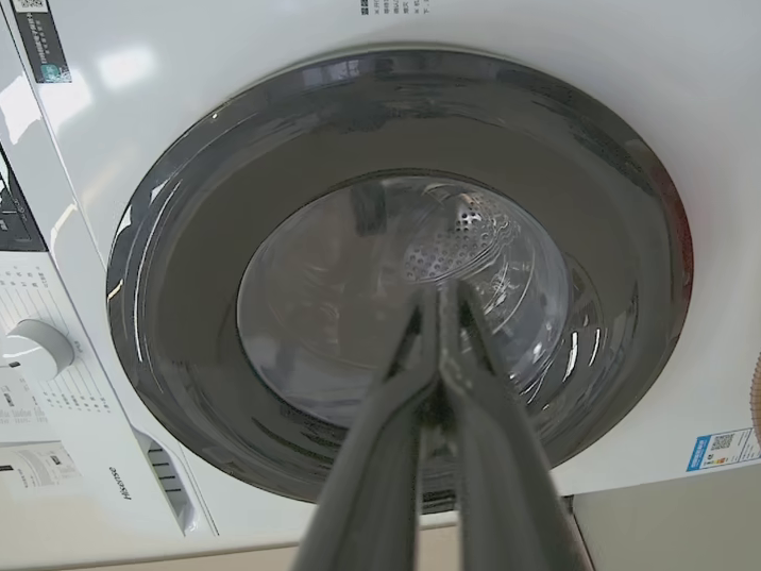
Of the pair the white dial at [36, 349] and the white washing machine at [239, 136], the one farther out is the white dial.
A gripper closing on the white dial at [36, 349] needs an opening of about 56 mm.
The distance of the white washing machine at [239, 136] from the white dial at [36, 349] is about 313 mm.
